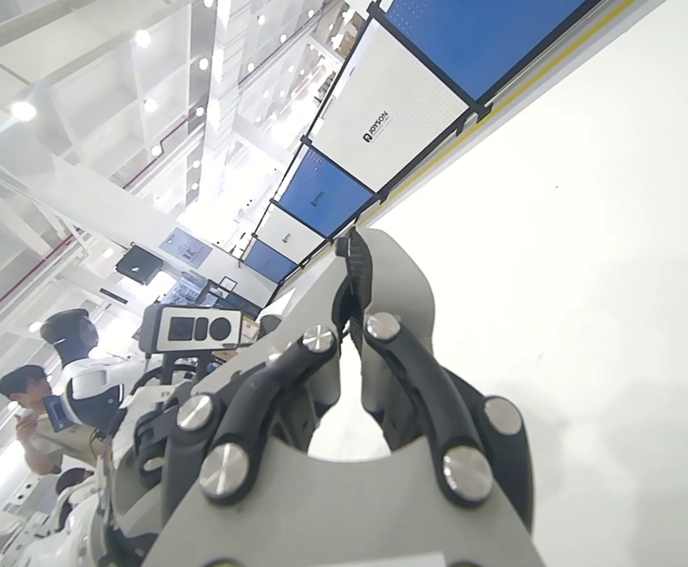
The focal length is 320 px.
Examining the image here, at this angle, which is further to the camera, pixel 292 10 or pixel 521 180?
pixel 292 10

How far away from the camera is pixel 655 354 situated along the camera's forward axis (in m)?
0.16

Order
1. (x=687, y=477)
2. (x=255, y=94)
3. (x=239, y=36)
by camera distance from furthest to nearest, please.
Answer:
(x=255, y=94) → (x=239, y=36) → (x=687, y=477)

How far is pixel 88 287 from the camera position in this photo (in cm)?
456.1

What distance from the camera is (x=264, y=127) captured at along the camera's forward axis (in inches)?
209.11

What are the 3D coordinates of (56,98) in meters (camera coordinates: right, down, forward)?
(-2.787, -1.831, 3.158)

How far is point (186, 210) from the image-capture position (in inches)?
217.99

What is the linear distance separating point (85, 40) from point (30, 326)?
375.2cm

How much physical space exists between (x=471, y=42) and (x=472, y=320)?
73.22 inches

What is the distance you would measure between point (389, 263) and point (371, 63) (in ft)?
7.42

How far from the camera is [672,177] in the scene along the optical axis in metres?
0.19

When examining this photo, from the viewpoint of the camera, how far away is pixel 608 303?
192 millimetres

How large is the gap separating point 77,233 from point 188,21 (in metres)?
2.99

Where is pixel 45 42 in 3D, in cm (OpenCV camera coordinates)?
(-245.9, -202.3, 262.9)

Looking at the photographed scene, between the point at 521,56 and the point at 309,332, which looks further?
the point at 521,56

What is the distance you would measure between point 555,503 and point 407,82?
224.6 centimetres

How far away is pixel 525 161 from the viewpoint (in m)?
0.35

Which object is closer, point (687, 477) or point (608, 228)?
point (687, 477)

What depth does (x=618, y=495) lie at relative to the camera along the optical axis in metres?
0.15

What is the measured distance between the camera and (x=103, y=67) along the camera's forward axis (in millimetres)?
3319

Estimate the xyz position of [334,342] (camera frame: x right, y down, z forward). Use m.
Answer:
(-0.002, 0.015, 0.086)

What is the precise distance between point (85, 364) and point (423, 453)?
1.65m

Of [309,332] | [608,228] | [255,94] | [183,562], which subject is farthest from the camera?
[255,94]
